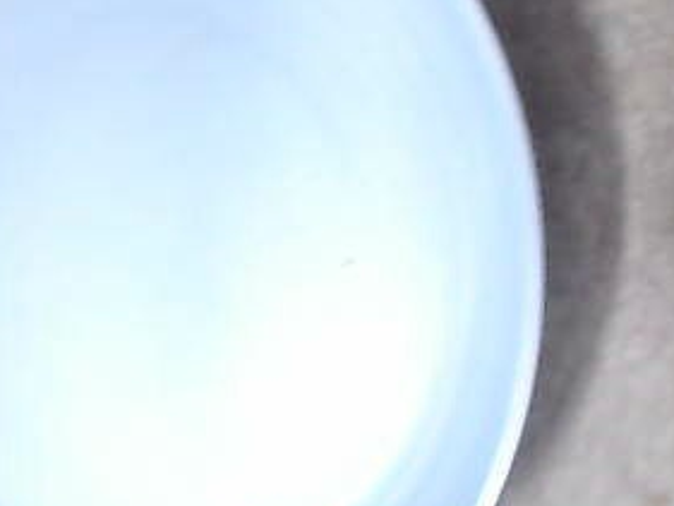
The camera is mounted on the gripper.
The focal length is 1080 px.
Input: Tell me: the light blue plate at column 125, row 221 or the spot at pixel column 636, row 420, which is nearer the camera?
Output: The spot at pixel column 636, row 420
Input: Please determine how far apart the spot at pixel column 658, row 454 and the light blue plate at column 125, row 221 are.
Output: 12.9 cm
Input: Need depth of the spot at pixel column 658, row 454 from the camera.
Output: 20.3 cm
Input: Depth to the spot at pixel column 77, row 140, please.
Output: 25.7 cm
